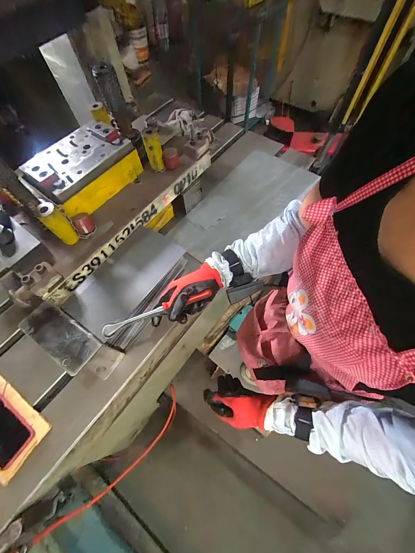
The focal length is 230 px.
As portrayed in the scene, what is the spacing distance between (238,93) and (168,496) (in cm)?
330.4

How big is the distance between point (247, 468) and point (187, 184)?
4.681ft

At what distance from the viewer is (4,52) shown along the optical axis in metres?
0.767

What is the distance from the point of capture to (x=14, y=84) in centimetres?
89.4

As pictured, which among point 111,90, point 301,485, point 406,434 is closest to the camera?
point 406,434

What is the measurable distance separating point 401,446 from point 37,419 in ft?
2.131

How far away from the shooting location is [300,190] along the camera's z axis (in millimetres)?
755

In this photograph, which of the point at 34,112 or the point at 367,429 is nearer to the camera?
the point at 367,429

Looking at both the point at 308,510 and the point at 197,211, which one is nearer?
the point at 197,211

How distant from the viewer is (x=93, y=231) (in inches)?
20.96

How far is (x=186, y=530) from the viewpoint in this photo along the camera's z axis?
3.842 ft

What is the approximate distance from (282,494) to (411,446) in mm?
1269

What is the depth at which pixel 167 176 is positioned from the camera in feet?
2.084

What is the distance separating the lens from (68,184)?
49.5 cm

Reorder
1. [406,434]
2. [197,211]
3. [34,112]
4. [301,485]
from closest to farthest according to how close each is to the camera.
[406,434] < [197,211] < [34,112] < [301,485]

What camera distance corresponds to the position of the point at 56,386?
0.532 m

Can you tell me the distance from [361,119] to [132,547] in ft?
6.132

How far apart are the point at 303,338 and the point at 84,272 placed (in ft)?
1.553

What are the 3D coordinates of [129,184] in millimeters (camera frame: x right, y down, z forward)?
(-210, -247, 610)

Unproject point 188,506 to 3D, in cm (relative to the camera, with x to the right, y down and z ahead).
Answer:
(-10.5, 127.6, 125.8)

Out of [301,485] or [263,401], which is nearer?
[263,401]

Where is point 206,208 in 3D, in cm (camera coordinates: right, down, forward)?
(-0.3, -21.8, 72.6)

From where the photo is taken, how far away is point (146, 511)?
1.191 meters
